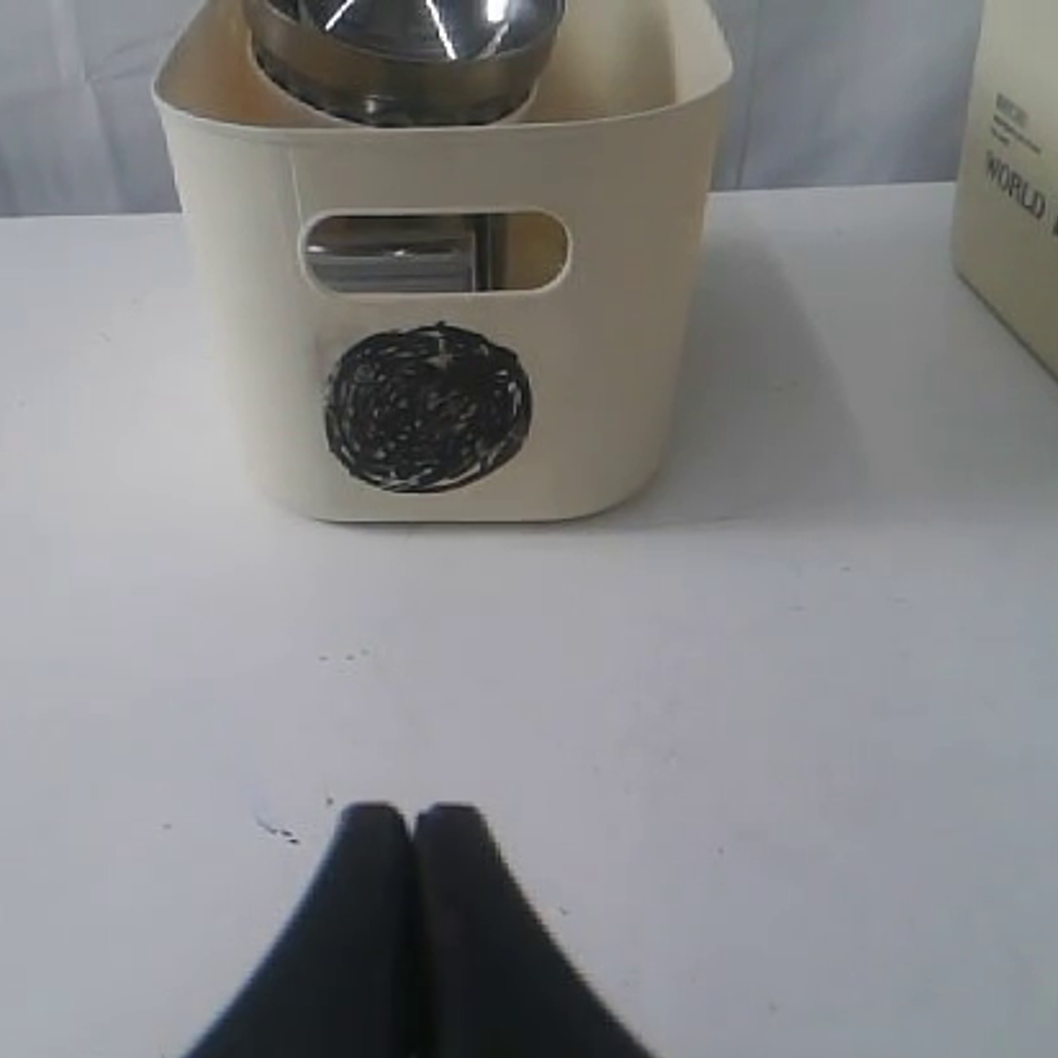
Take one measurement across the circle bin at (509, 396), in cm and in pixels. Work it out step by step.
True span ≈ 15.6 cm
Edge pixels: (196, 260), (697, 260)
Span in the image = 697 − 196 = 501 px
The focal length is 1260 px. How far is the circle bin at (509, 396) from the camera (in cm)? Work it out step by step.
Depth = focal length × true span / span in the image = 1260 × 15.6 / 501 = 39.2 cm
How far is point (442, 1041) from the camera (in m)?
0.082
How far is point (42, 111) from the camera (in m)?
0.733
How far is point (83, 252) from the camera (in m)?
0.661
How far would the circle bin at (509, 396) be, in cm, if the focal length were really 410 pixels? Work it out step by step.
Depth = focal length × true span / span in the image = 410 × 15.6 / 501 = 12.8 cm
